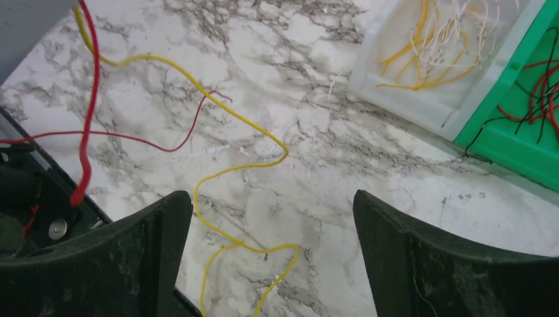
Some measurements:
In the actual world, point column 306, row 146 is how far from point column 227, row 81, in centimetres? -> 15.0
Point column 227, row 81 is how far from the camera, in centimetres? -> 39.6
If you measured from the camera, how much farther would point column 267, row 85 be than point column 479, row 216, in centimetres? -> 10.1
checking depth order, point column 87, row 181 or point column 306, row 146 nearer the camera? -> point column 306, row 146
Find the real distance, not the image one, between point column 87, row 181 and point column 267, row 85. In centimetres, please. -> 29.3
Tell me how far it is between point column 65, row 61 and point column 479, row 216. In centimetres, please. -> 65.2
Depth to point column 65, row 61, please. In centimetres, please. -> 49.4
